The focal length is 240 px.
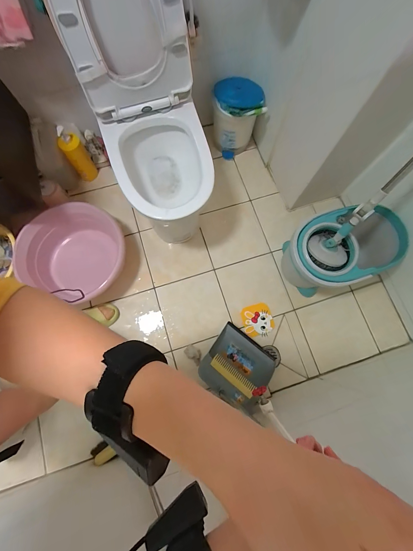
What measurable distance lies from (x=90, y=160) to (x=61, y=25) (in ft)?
2.299

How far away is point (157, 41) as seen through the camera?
812 millimetres

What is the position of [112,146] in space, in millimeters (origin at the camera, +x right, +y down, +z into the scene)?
(-375, -515, 951)

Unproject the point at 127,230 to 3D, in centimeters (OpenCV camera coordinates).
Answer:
(-41.4, -23.7, 124.6)

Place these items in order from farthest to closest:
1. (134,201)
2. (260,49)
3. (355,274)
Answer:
(260,49), (355,274), (134,201)

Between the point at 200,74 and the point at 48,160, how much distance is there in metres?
0.840

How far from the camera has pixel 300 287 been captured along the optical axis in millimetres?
1191

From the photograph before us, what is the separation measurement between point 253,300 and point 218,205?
1.811 feet

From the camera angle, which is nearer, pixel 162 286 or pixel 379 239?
pixel 379 239

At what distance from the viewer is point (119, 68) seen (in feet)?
2.929

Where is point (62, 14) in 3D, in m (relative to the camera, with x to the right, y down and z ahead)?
(-0.376, -0.681, 0.621)

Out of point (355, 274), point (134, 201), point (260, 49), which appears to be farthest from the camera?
point (260, 49)

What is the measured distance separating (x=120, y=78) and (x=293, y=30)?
25.19 inches

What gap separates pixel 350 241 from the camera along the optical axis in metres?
0.939

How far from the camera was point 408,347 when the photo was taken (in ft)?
3.702

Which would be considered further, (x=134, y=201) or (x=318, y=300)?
(x=318, y=300)

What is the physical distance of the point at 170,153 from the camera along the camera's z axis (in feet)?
3.499

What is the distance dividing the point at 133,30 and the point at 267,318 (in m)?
1.186

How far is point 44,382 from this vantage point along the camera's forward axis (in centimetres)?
17.5

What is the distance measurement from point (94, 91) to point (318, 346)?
1369 mm

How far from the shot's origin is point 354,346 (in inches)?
45.20

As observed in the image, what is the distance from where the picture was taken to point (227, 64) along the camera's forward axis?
3.573 ft

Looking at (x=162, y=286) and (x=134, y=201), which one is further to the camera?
(x=162, y=286)
